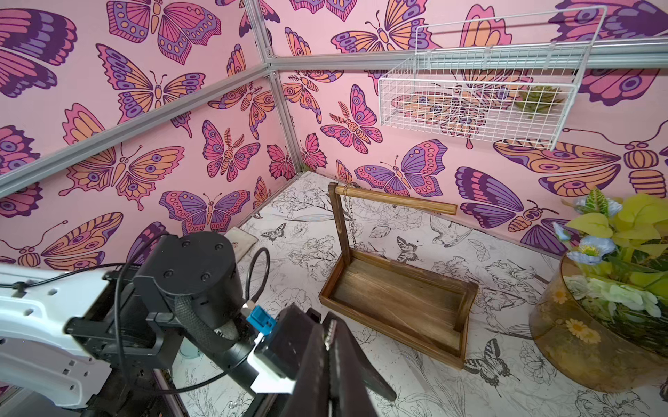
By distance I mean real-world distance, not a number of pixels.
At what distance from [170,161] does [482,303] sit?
2.840 feet

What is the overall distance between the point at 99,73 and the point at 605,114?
1.000 m

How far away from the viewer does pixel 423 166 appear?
674 mm

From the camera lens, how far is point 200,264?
0.183 m

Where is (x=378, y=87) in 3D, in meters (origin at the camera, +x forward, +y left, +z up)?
(0.628, -0.136, 0.291)

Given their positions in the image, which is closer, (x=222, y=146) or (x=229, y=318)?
(x=229, y=318)

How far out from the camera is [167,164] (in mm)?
674

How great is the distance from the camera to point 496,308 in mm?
494

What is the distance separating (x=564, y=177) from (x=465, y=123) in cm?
21.4

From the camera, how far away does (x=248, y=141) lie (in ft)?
2.785

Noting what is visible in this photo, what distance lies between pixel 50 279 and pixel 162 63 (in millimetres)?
583

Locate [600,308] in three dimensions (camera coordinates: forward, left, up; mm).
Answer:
(338, -393, -141)

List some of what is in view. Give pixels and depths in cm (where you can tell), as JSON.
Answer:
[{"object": "beaded necklace", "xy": [328, 334]}, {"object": "dark wooden jewelry display stand", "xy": [397, 303], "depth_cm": 53.7}]

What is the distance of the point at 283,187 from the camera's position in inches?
40.97

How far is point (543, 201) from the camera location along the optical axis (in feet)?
1.726

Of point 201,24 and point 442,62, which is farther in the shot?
point 201,24

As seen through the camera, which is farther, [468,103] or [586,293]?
[468,103]

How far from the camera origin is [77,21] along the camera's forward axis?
18.96 inches
